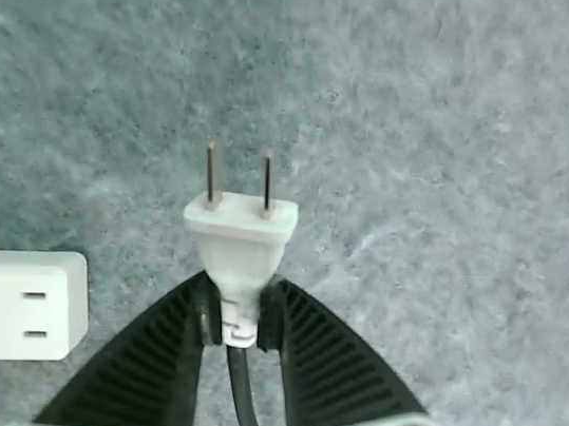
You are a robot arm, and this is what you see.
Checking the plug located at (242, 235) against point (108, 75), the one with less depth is the plug located at (242, 235).
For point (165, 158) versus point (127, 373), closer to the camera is point (127, 373).
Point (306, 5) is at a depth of 165 millimeters.
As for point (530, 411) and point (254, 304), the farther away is point (530, 411).
